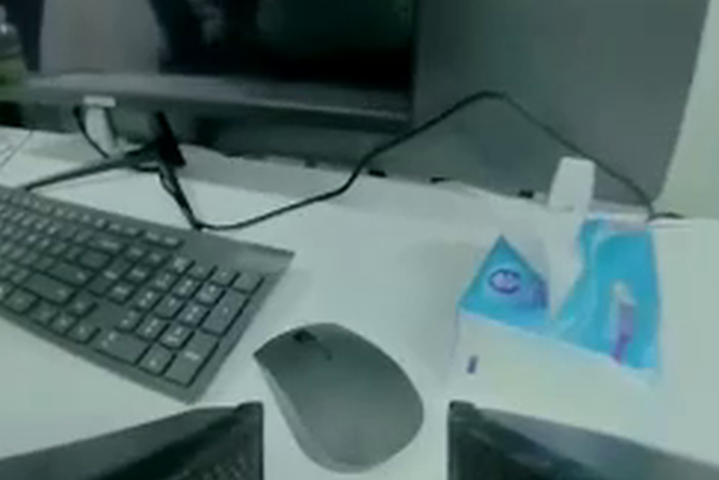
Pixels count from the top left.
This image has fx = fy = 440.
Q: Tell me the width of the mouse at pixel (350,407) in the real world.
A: 63 mm
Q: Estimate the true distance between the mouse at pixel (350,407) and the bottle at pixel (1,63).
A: 532 mm
